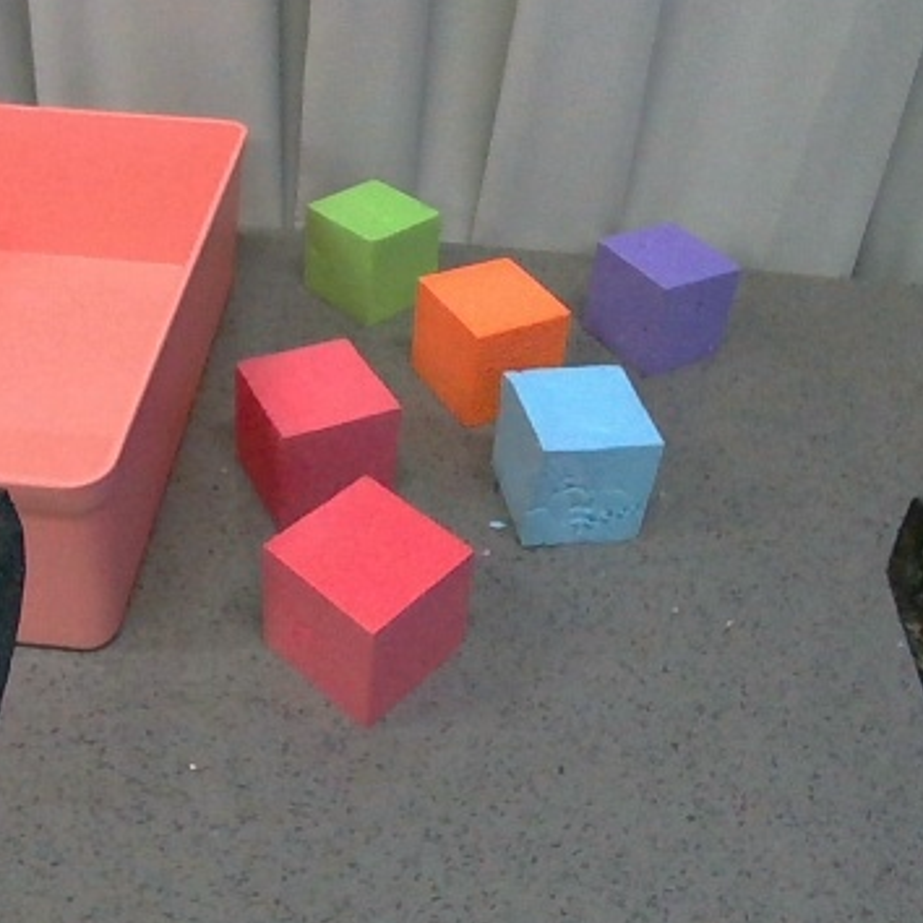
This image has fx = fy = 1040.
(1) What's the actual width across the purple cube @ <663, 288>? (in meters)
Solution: 0.081 meters or so.
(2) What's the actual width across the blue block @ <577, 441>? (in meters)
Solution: 0.081 meters or so.
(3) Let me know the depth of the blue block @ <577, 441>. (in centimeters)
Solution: Approximately 46.1 centimeters.
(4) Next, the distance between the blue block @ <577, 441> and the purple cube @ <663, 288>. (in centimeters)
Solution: Roughly 15.5 centimeters.
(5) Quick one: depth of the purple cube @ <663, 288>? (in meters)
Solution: Estimated at 0.576 meters.
